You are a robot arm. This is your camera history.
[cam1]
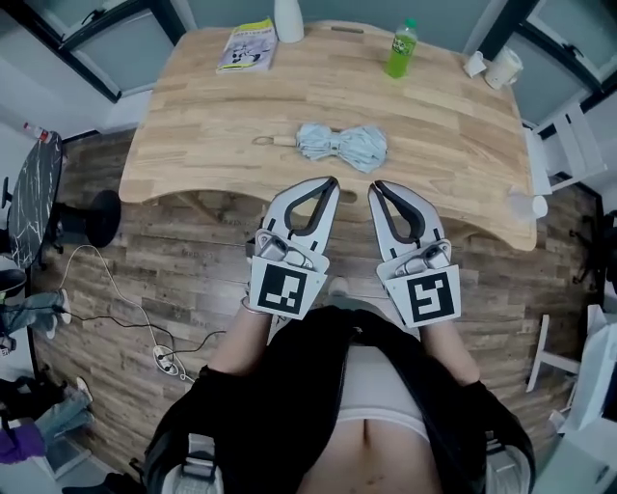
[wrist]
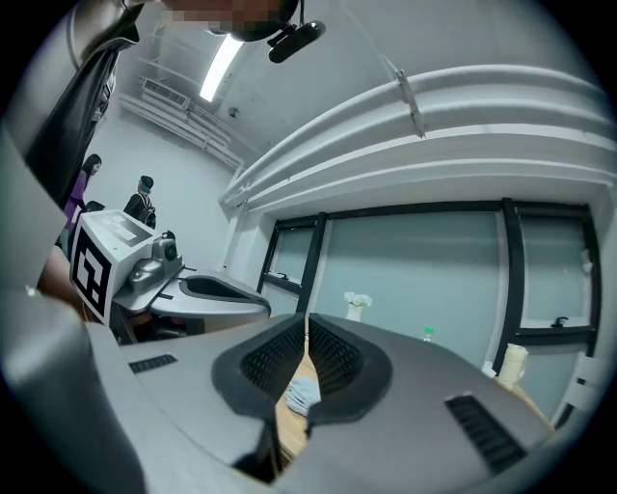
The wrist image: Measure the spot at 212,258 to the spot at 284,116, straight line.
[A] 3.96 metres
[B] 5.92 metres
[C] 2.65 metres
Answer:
C
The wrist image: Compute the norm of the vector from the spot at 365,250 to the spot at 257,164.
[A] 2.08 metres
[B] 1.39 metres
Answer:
B
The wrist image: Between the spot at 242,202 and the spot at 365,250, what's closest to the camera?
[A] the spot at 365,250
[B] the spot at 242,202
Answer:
A
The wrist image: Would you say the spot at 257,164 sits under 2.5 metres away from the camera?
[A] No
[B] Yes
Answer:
B
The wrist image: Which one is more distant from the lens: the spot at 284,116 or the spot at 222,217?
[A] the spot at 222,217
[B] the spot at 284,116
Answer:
A
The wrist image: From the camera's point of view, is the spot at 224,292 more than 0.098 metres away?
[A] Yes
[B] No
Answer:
A
